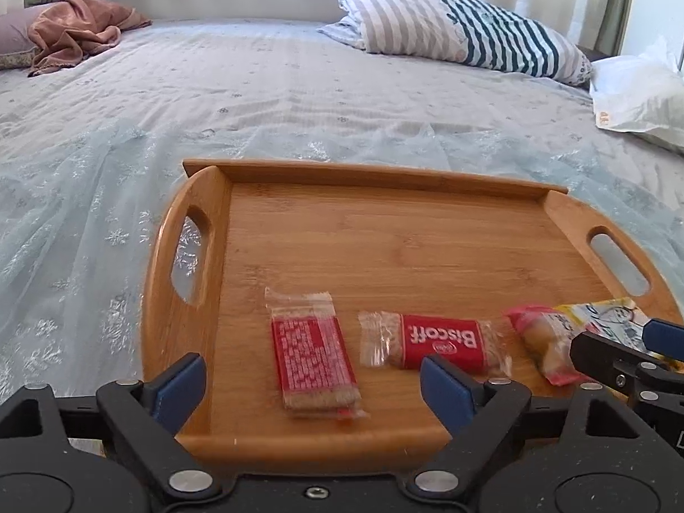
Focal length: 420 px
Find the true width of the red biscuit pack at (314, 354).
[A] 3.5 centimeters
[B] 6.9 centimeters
[A]

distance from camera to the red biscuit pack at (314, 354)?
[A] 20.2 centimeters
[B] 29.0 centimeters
[A]

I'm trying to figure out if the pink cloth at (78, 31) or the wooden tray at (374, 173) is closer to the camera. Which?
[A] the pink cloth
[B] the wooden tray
[B]

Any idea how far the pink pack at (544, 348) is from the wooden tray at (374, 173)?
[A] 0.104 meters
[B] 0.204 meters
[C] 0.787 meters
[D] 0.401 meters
[B]

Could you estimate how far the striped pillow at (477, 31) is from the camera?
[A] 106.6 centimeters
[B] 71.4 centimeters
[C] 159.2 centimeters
[A]

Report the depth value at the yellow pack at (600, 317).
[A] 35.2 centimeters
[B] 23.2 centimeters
[B]

